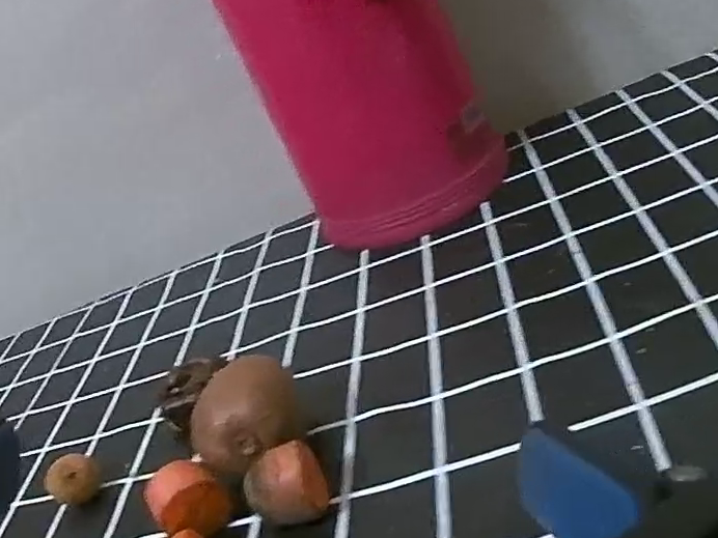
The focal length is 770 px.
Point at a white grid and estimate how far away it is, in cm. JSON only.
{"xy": [285, 294], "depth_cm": 47.1}
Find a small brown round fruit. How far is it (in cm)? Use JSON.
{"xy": [245, 412], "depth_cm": 30.1}
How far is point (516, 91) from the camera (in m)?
0.532
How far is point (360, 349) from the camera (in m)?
0.378
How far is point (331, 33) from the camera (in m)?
0.415
